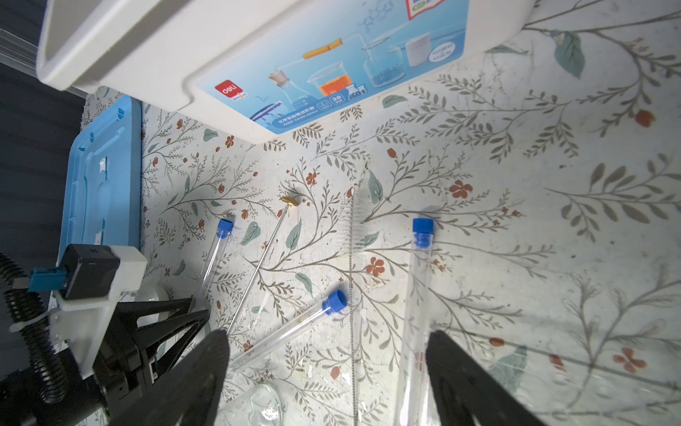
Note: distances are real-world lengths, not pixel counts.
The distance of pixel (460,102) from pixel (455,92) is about 1 centimetre.
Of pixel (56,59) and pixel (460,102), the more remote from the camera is pixel (460,102).
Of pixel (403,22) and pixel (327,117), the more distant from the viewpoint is pixel (327,117).
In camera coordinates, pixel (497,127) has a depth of 18 centimetres.
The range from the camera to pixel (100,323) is 19 centimetres.
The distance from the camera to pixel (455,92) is 20 centimetres.
